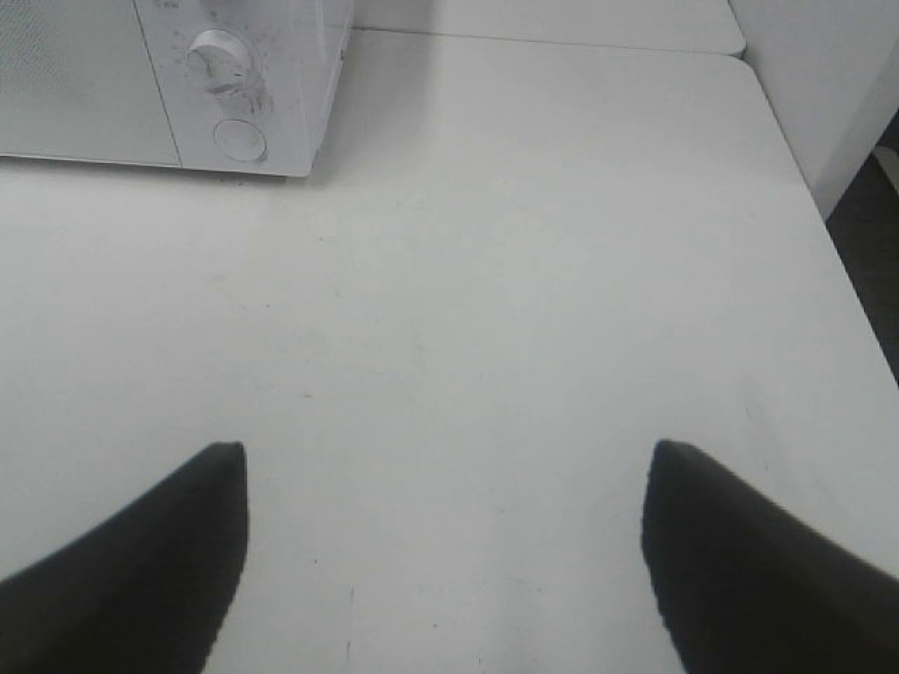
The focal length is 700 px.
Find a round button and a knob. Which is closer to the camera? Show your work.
Round button: pixel (239, 139), depth ≈ 49.1 cm
Knob: pixel (219, 56), depth ≈ 42.4 cm
Comparison: 42.4 < 49.1
Closer to the camera: knob
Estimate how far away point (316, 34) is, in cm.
49.3
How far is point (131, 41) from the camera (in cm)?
43.7
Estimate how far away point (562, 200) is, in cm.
54.1
